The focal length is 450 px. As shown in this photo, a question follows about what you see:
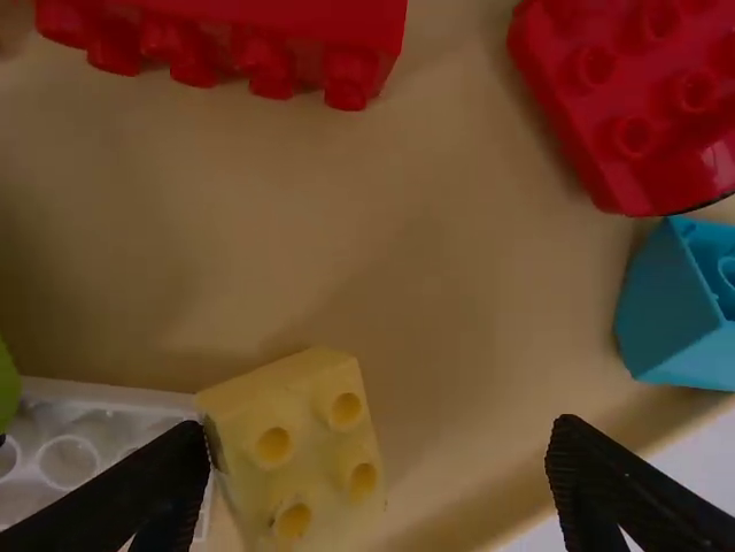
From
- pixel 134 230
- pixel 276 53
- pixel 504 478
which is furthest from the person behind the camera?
pixel 504 478

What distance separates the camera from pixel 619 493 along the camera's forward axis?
0.225ft

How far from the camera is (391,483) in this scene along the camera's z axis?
0.123 m

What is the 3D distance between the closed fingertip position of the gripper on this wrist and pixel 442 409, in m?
0.031

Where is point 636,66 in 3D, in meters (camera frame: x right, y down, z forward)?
(0.052, -0.043, 0.090)

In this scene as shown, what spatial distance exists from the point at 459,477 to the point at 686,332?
0.224 ft

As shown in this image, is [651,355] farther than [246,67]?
Yes

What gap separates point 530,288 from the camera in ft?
0.390

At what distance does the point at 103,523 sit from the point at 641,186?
115 mm

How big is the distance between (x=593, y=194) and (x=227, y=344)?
0.097 m

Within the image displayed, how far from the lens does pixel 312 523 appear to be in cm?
9.0

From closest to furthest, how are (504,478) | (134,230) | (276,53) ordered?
(276,53) < (134,230) < (504,478)

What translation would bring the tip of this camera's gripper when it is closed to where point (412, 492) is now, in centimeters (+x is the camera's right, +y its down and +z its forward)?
(0.9, 2.4, 2.9)

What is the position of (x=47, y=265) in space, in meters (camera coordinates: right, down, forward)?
(-0.078, -0.004, 0.105)

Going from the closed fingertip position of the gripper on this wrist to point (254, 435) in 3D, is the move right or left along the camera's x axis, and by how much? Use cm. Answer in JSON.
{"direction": "left", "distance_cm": 2.4}

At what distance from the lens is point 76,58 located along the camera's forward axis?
9.9cm

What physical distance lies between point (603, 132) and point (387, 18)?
52 mm

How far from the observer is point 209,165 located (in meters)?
0.106

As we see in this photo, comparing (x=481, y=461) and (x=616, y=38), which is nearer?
(x=616, y=38)

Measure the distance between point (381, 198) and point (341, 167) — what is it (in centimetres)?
1.2

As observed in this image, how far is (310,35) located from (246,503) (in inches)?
3.34

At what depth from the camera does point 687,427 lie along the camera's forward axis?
12.3 centimetres

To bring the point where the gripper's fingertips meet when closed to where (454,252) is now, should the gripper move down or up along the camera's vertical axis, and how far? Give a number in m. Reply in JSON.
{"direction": "up", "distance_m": 0.042}

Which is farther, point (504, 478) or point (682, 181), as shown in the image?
point (504, 478)

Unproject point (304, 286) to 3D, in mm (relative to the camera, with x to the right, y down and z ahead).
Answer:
(-18, 2, 112)

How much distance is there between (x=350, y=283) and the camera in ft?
0.372

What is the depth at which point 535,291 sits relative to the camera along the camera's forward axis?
0.119 m
